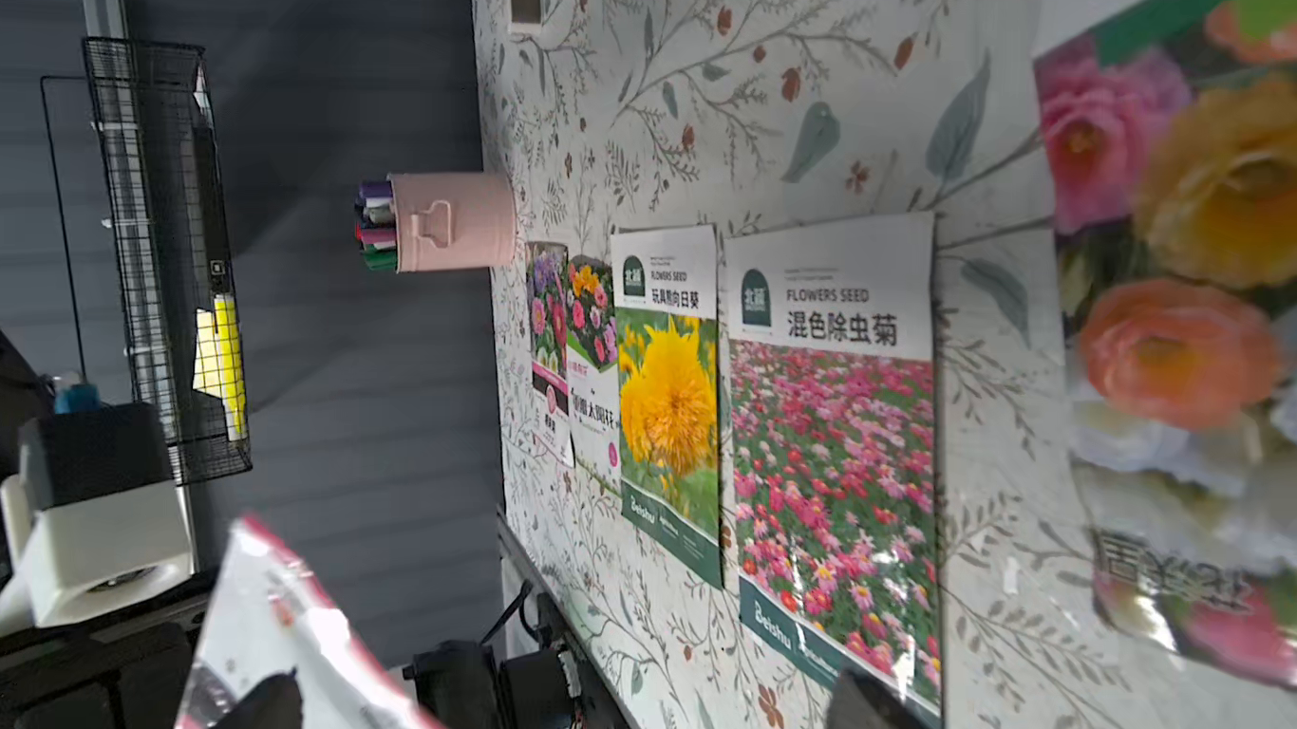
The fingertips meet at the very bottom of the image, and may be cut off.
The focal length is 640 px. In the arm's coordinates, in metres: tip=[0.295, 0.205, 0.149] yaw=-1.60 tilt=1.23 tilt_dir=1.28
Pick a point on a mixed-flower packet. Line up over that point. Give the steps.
Mixed-flower packet: pixel (1276, 99)
Going straight down, the gripper lands at: (1160, 546)
Gap right in the picture: about 0.003 m
Gap up in the picture: about 0.087 m
Picture right, in the arm's axes = (cos(yaw), sin(yaw)) = (cos(-1.60), sin(-1.60)) = (-0.029, -1.000)
Picture up, in the arm's axes = (-sin(yaw), cos(yaw)) = (1.000, -0.029)
Move = gap right * picture right + gap up * picture up = 0.003 * (-0.029, -1.000) + 0.087 * (1.000, -0.029) = (0.087, -0.006) m
Goal = tip + move = (0.295, 0.205) + (0.087, -0.006) = (0.382, 0.199) m
Length of the move = sqrt(0.087^2 + (-0.006)^2) = 0.087 m
Lined up before moving (within 0.02 m)? 0.087 >= 0.02, so no
